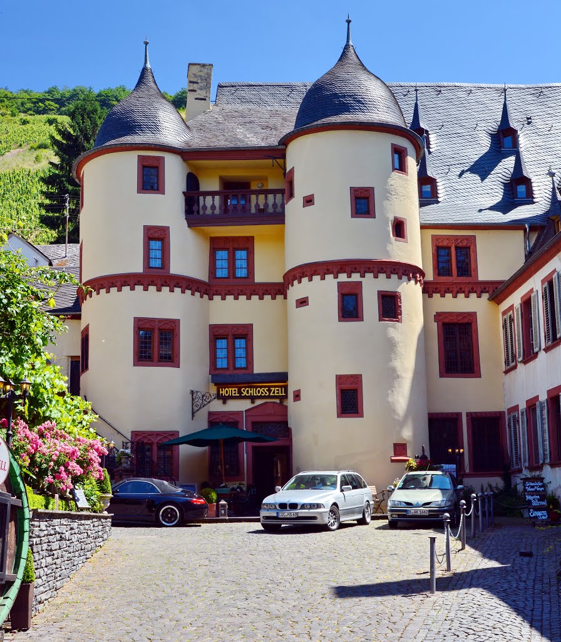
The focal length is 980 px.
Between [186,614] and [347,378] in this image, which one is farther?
[347,378]

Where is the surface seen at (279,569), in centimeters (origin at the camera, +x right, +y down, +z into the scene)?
(-2, 433, 1706)

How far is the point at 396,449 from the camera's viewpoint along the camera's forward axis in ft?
112

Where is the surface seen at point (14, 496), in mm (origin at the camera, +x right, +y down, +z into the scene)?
(-3473, 2290, 12742)

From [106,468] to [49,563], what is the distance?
19.1 meters

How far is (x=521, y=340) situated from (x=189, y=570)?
20.1m

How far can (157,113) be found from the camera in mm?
39000

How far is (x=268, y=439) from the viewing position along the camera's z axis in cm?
3344

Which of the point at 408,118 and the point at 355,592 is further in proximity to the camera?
the point at 408,118

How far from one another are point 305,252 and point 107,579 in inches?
828

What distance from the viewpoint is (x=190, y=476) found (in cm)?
3584

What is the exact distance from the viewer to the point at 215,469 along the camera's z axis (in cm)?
3628

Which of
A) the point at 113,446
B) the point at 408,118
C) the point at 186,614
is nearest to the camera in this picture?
the point at 186,614

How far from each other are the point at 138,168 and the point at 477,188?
14.3 m

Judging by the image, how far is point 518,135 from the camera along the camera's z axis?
4372 centimetres

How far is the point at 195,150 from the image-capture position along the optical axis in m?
37.9

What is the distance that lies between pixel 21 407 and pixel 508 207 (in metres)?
27.3

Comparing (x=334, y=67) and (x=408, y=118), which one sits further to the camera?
(x=408, y=118)

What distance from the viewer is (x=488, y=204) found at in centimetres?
4019

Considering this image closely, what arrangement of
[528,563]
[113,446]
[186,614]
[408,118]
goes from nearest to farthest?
[186,614] < [528,563] < [113,446] < [408,118]

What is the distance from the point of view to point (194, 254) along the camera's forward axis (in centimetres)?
3797

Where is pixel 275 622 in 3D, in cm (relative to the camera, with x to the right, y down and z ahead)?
(-7, 393, 1278)

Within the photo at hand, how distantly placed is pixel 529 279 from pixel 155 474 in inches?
577
